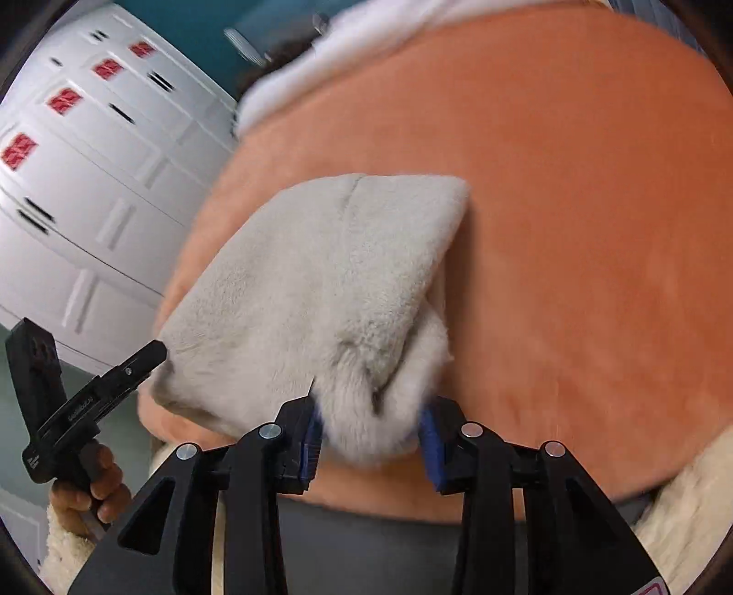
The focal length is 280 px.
Prompt: Depth-wise, point column 446, row 266 or point column 162, row 153: which comes first?
Response: Point column 446, row 266.

Prompt: What's the z-distance of point column 246, row 503 from the camera? In inches, please.
Response: Approximately 2.0 inches.

Prompt: For point column 158, row 175 and point column 323, row 149, how much farther from the camera is the first? In inches, please.
Response: Approximately 24.6 inches.

Prompt: Estimate the camera's range to point column 536, row 101. In inches, please.
Response: Approximately 10.1 inches.

